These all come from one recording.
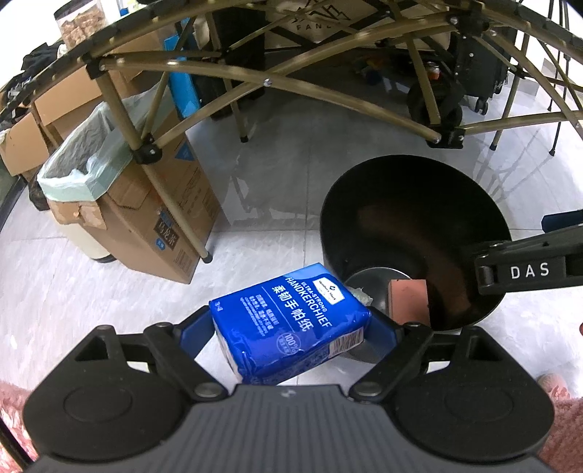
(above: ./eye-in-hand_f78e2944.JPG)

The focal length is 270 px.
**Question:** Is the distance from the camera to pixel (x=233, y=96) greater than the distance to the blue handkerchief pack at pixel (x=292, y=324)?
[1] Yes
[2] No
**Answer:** [1]

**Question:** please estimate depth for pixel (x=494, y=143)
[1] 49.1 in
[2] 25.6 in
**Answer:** [2]

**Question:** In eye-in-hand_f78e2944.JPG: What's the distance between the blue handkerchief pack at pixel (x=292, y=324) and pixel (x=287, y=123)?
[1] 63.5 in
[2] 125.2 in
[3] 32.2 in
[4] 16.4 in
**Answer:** [3]

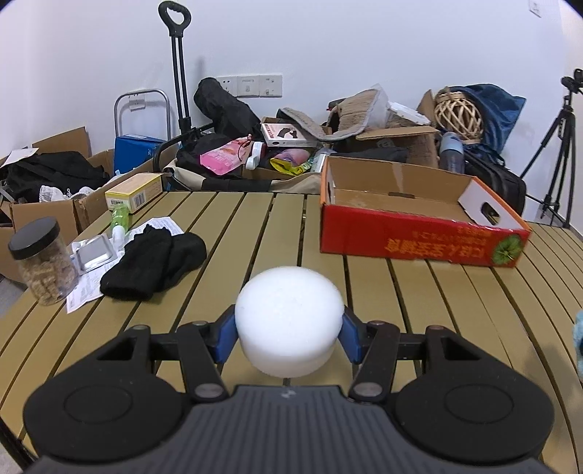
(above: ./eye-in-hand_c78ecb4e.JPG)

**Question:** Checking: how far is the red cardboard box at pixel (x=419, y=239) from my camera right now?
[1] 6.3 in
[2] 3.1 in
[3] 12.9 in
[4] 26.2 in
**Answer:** [3]

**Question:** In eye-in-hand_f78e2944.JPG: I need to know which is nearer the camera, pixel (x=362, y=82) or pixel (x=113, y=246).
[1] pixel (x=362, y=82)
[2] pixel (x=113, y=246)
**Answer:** [2]

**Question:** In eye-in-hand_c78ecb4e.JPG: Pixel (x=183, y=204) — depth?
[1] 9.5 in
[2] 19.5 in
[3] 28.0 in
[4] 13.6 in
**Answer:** [2]

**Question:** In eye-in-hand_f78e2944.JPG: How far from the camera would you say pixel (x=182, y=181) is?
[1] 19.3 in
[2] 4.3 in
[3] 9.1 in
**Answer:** [1]

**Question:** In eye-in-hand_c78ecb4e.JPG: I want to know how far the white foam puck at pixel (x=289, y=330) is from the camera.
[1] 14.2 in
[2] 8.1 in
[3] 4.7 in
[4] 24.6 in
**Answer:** [3]

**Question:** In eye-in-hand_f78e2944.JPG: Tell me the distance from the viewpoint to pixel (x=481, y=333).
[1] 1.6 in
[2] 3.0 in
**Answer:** [2]

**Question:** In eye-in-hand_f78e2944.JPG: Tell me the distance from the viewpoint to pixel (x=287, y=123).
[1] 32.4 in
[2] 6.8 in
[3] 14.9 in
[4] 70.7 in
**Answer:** [1]

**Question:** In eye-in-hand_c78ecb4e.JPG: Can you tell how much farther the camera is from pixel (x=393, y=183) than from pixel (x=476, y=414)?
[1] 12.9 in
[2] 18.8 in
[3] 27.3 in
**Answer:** [2]

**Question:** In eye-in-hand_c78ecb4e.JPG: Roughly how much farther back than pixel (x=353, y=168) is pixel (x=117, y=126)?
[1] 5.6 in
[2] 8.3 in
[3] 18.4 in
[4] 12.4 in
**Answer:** [3]

